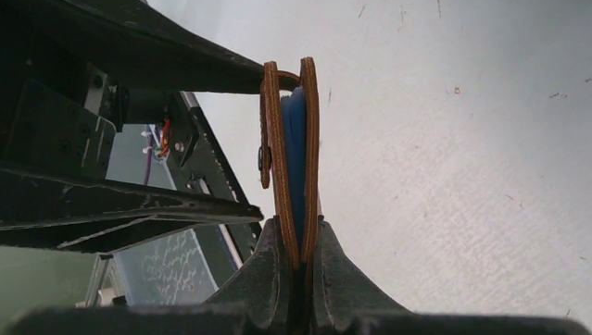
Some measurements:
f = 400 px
How much farther from the viewer is the point at (33, 266) than the point at (280, 314) in cm? Digits only. Answer: 147.9
How much farther from the viewer is the point at (286, 52) than the point at (567, 64) in cm? Digits only. Answer: 17.7
I'd like the distance from the camera to the point at (305, 237). Report lengths in cm. Digits only. Answer: 10.7
I want to know how far the point at (274, 244) is from the camera. Report lengths in cm. Digits only. Answer: 11.2
How far away from the viewer does the point at (308, 241) sit in cm? Digits only. Answer: 11.1
Can you measure the point at (286, 52) to the point at (33, 266) in cm? Digits only. Answer: 161.6
